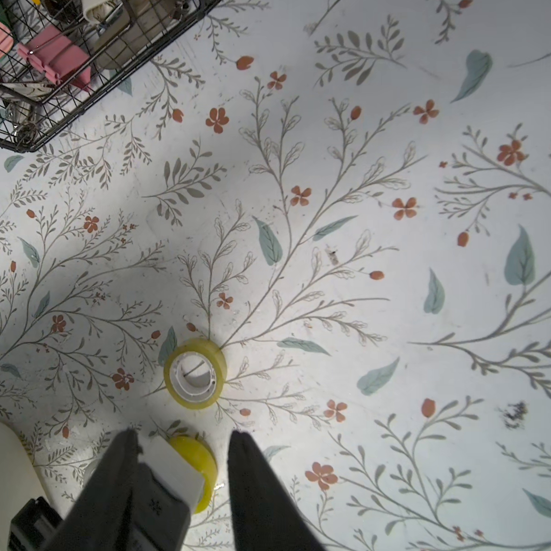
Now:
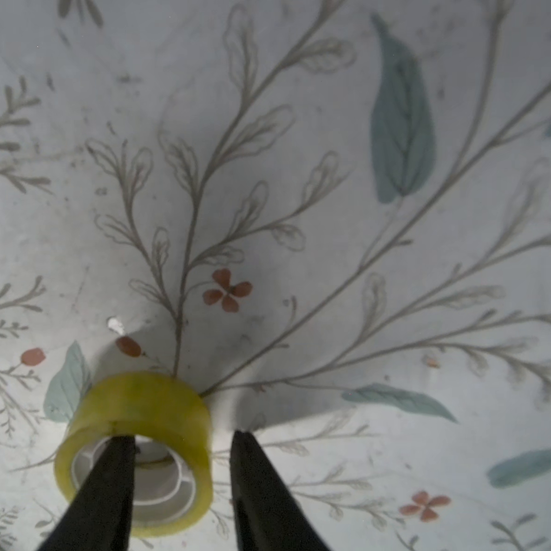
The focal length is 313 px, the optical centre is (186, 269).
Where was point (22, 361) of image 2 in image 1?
[152, 337]
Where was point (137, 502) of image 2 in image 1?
[194, 398]
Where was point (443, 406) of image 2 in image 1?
[321, 347]
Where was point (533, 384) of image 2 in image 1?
[354, 333]
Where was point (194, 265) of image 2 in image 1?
[212, 292]
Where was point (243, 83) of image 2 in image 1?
[220, 235]
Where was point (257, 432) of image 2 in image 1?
[245, 366]
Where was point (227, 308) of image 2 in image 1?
[225, 307]
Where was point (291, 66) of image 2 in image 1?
[233, 230]
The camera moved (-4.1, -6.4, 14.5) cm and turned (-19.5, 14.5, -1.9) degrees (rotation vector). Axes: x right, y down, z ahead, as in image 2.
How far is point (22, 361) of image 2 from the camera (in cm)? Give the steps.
Same point in image 1: (152, 337)
Lens distortion: small, but non-square pixels can throw off triangulation
Depth by eye ~ 9.8 cm
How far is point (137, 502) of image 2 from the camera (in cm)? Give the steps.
Same point in image 1: (194, 398)
Lens distortion: small, but non-square pixels can throw off triangulation
Depth by eye ~ 10.1 cm
